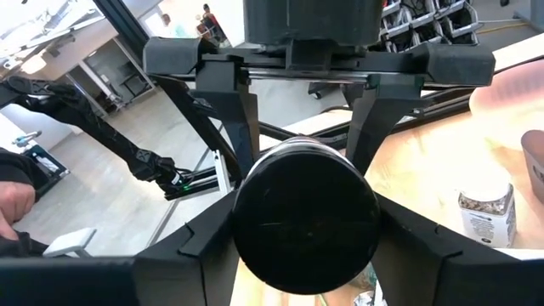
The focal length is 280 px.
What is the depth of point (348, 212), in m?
0.081
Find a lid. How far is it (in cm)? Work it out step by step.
Pixel: (486, 184)
Edge pixels: (483, 170), (486, 201)
Apparent size = sqrt((486 - 483)^2 + (201 - 170)^2) = 31 px
Actual size ≈ 3.2 cm
Depth = focal length * actual size / apparent size = 280 * 3.2 / 31 = 28.9 cm
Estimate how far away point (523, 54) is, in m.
0.540
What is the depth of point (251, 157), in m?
0.168
